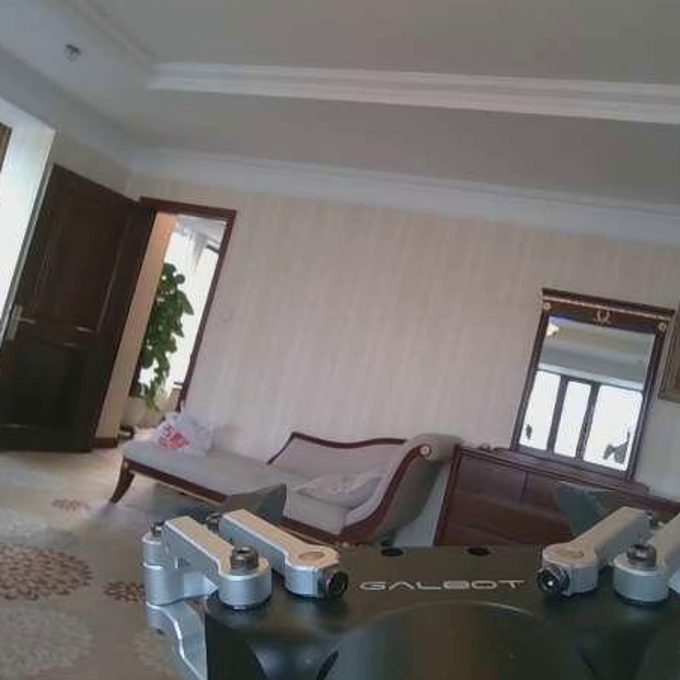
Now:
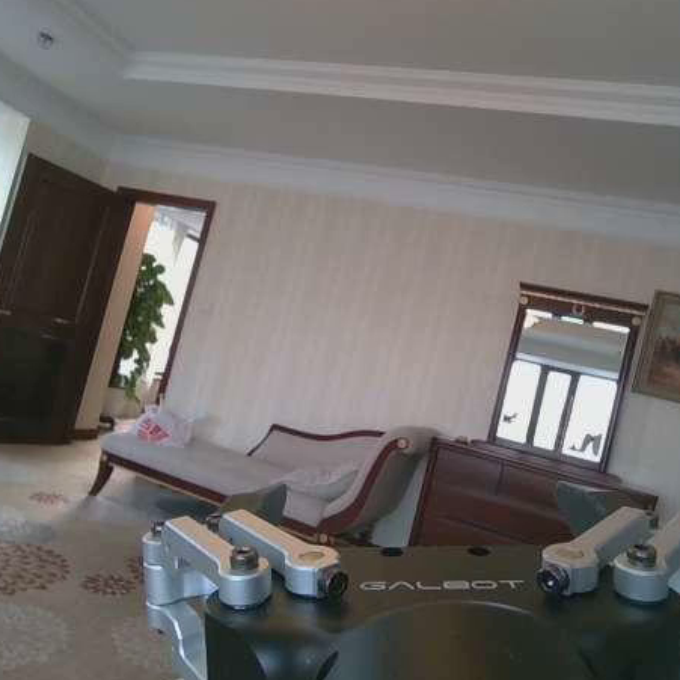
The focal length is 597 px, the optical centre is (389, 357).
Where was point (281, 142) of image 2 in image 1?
[301, 151]
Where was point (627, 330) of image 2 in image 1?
[653, 337]
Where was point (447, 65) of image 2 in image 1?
[469, 69]
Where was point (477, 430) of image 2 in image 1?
[500, 438]
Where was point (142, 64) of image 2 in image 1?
[166, 74]
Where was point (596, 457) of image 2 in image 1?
[621, 465]
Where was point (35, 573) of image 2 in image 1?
[58, 579]
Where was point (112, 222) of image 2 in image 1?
[134, 232]
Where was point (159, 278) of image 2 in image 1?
[179, 287]
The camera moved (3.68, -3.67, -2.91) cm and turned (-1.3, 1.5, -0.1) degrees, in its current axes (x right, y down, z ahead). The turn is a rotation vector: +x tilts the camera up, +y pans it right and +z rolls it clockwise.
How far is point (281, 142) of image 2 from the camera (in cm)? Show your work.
Match in image 1: (301, 151)
Lens distortion: small
Corrected for the turn = (301, 151) rotated by (1.3, -1.5, 0.1) degrees = (285, 135)
Shift in y = 135 - 142 = -7 px, too small to triangulate
Depth by eye: about 403.6 cm
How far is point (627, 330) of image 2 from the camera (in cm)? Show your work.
Match in image 1: (653, 337)
Lens distortion: small
Corrected for the turn = (653, 337) rotated by (1.3, -1.5, 0.1) degrees = (635, 324)
Shift in x = 635 - 627 = 8 px, too small to triangulate
Depth by eye: about 350.0 cm
